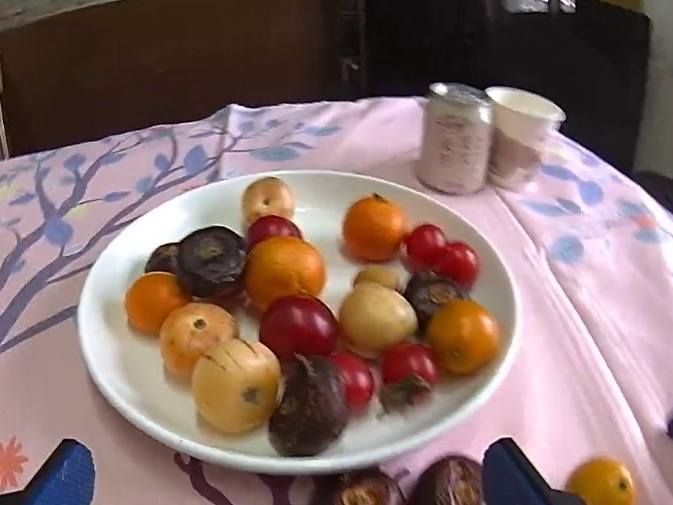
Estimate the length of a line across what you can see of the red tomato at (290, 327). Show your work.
Physical size ≈ 3.8 cm
Edges: (259, 333), (336, 320)
Size in the image = √((336 − 259)² + (333 − 320)²) = 78 px
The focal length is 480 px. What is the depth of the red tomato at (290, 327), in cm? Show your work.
Depth = focal length × physical size ÷ size in the image = 480 × 3.8 ÷ 78 = 23.4 cm
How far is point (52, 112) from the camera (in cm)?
95.2
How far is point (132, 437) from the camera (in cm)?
22.7
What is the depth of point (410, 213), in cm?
33.2
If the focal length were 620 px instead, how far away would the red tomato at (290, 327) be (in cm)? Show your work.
Depth = focal length × physical size ÷ size in the image = 620 × 3.8 ÷ 78 = 30.2 cm
